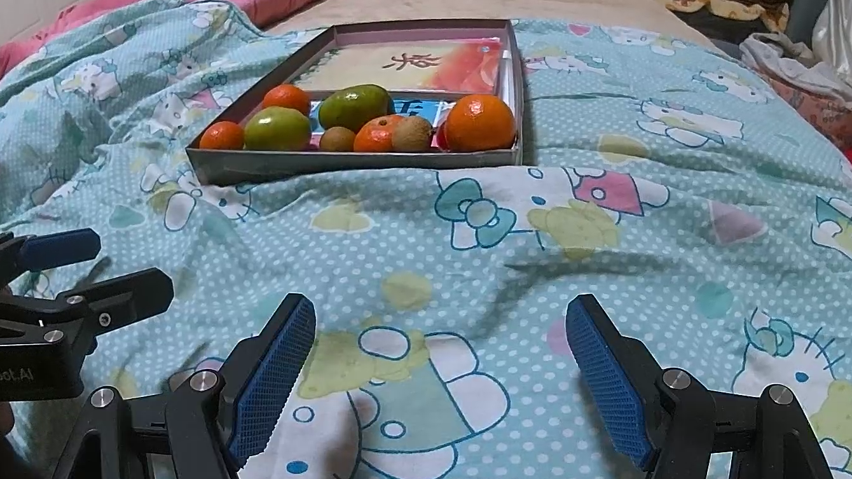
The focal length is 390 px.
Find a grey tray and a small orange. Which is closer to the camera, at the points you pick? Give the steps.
Grey tray: at (213, 165), depth ≈ 23.1 cm
Small orange: at (481, 123), depth ≈ 19.9 cm
Comparison: 19.9 < 23.1
Closer: small orange
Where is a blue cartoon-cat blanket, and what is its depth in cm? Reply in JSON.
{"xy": [439, 447], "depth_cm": 11.5}
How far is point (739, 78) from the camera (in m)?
0.36
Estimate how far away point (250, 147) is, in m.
0.24
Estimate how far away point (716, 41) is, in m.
1.17
